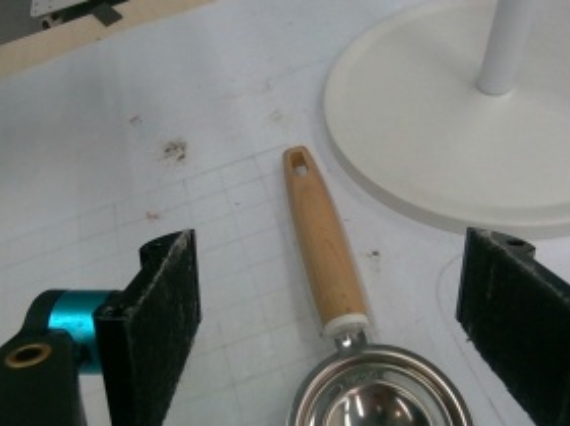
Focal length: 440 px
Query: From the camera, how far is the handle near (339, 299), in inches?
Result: 7.9
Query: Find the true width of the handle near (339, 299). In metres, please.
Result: 0.023
